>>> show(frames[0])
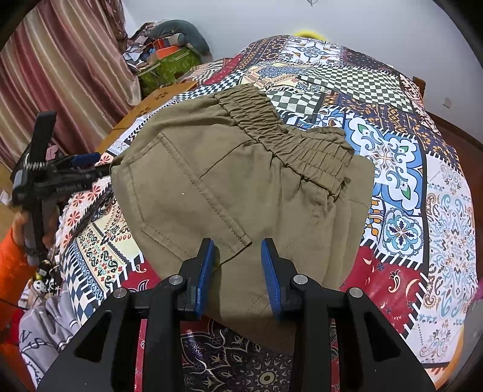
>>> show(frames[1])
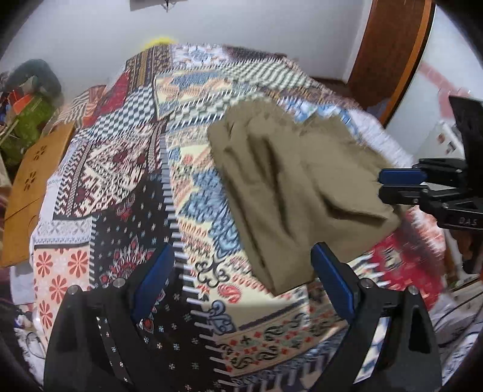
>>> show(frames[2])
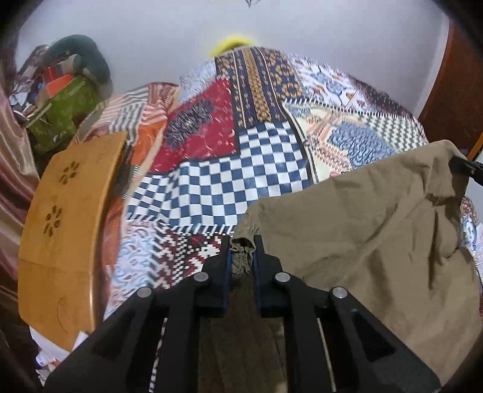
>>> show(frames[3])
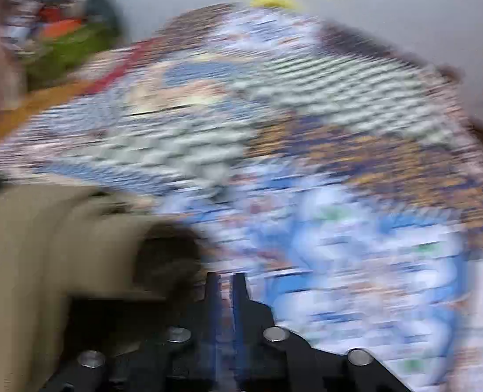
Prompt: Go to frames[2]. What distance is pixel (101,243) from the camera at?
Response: 26 cm

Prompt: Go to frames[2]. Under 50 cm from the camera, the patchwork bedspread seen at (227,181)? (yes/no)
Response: Yes

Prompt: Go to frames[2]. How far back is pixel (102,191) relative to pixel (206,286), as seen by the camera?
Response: 22 cm

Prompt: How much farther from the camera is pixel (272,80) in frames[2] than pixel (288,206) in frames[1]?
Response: 21 cm

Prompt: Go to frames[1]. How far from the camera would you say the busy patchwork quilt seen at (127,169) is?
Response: 26 cm

